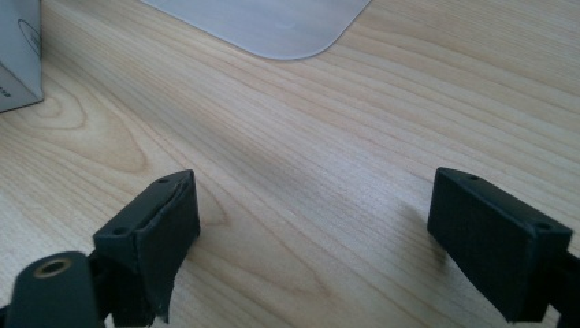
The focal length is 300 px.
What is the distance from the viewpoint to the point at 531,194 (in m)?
0.11

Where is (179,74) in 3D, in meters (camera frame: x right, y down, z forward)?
(-0.053, -0.043, 0.144)

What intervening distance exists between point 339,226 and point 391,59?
0.290 feet

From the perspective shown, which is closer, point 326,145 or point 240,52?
point 326,145

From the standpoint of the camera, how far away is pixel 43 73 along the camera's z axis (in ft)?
0.48

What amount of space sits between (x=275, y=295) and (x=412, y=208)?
5.8cm

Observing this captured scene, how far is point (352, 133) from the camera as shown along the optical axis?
126mm

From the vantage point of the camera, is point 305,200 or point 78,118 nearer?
point 305,200

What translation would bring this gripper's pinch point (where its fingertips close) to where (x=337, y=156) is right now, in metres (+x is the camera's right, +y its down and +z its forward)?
(0.011, -0.009, 0.009)

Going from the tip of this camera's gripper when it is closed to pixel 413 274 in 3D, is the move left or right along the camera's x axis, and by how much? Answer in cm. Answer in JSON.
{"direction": "right", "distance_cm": 3.3}

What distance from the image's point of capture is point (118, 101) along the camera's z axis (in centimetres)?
13.7

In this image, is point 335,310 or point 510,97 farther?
point 510,97

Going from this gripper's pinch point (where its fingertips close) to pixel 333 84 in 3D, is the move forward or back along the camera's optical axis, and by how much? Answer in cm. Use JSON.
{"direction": "forward", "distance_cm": 2.7}

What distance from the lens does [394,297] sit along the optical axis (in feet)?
0.32

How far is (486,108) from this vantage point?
131 mm

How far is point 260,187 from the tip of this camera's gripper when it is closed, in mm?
20

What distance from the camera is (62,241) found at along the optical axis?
0.10 meters

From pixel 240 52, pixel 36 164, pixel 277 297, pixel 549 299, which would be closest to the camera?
pixel 549 299

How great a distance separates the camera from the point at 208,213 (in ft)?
0.36

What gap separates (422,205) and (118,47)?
16.5 cm

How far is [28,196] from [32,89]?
0.05 metres

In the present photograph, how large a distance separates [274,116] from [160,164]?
0.05m

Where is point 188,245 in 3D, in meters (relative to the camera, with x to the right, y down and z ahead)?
(-0.031, 0.025, 0.090)

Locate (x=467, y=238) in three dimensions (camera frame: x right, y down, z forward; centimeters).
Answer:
(4.5, 1.9, 7.5)

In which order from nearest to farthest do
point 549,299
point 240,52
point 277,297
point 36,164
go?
point 549,299 < point 277,297 < point 36,164 < point 240,52

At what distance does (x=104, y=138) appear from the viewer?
5.05 inches

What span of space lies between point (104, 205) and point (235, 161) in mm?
51
